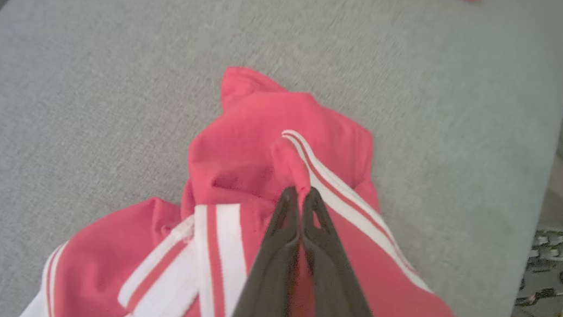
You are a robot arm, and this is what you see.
### Depth of the garment seen at (289,142) from the viewer?
12.4 cm.

### Depth of point (213,41) from the viewer?
19.6 cm.

### Depth of point (173,157) from the viewer?
17.4 cm.

